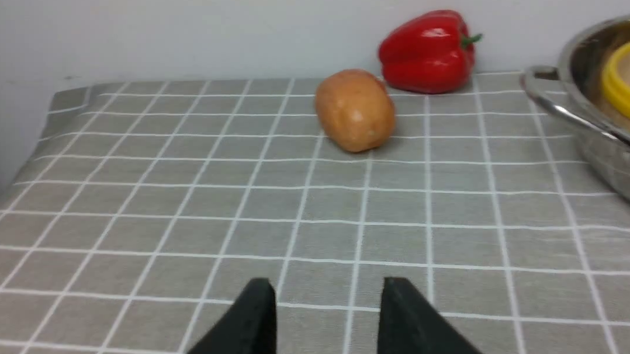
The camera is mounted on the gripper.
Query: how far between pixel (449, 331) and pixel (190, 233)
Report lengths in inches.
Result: Best guess: 12.2 inches.
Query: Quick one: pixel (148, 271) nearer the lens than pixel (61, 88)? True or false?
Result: True
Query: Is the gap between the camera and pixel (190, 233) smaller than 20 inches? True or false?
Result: True
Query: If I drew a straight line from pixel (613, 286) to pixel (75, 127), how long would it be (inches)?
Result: Roughly 18.7 inches in a straight line.
